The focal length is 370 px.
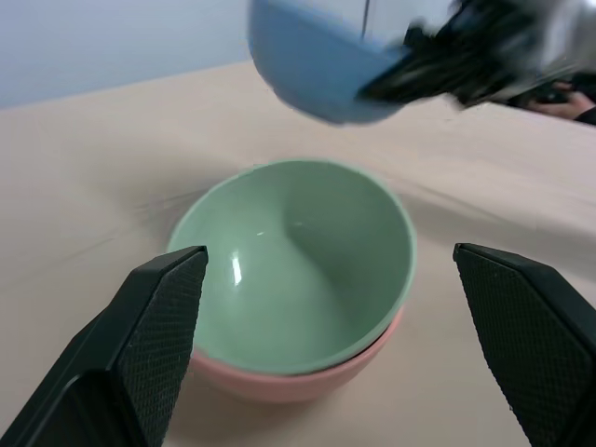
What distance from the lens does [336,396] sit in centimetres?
20.4

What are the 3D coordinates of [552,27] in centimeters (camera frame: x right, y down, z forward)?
(15.1, -11.8, 21.5)

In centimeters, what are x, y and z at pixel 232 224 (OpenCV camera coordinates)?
(-4.3, 0.0, 24.0)

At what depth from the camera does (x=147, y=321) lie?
65 mm

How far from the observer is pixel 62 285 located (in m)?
0.272

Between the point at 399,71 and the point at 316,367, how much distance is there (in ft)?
0.590

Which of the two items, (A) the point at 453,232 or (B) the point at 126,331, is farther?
(A) the point at 453,232

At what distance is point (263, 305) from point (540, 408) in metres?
0.181

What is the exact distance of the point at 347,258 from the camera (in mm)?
240

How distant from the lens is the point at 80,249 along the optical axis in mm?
306

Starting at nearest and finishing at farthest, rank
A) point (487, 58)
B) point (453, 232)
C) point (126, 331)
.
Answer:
1. point (126, 331)
2. point (487, 58)
3. point (453, 232)

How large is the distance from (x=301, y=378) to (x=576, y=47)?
0.261 meters

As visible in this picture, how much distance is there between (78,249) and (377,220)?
249 millimetres

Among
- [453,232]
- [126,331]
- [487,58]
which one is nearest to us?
[126,331]

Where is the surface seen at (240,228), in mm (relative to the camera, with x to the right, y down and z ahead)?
(-38, 2, 244)

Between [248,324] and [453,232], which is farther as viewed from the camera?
[453,232]

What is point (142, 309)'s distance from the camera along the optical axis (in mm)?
65

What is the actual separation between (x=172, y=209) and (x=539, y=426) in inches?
13.35

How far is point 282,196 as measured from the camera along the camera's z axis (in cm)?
25.0

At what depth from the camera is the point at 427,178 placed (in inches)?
16.82

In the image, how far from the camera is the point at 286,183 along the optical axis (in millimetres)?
247

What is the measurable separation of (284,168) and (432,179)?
9.74 inches

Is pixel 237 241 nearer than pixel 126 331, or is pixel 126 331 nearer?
pixel 126 331
